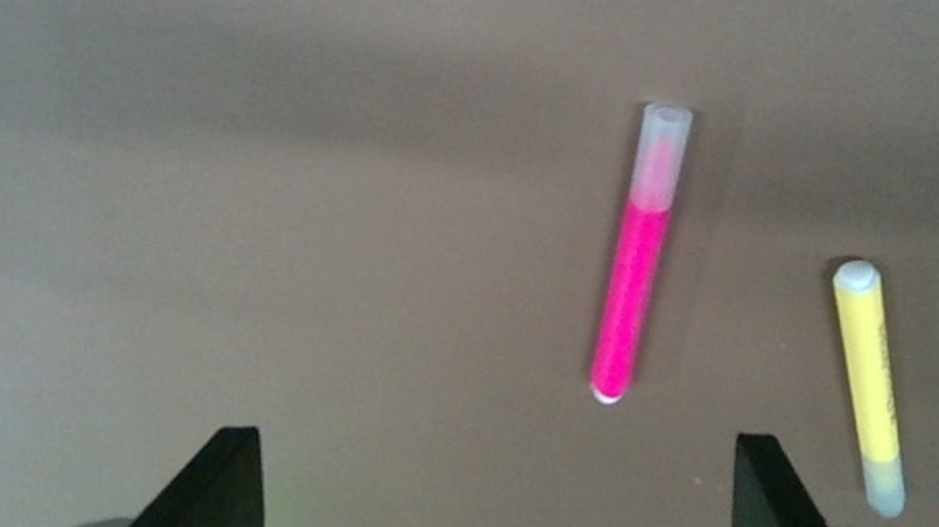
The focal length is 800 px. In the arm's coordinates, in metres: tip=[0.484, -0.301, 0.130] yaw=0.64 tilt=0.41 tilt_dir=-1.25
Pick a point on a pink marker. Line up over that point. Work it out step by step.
Pink marker: pixel (662, 137)
Spot straight below the gripper: (570, 175)
Error right in the picture ≈ 0.032 m
Error up in the picture ≈ 0.019 m
Picture right, in the arm's axes = (cos(yaw), sin(yaw)) = (cos(0.64), sin(0.64)) = (0.802, 0.597)
Picture up, in the arm's axes = (-sin(yaw), cos(yaw)) = (-0.597, 0.802)
Move = error right × picture right + error up × picture up = 0.032 × (0.802, 0.597) + 0.019 × (-0.597, 0.802) = (0.014, 0.034) m
Goal = tip + move = (0.484, -0.301) + (0.014, 0.034) = (0.498, -0.267) m
Length of the move = √(0.014² + 0.034²) = 0.037 m
Lined up before the move (within 0.02 m)? 0.037 ≥ 0.02, so no
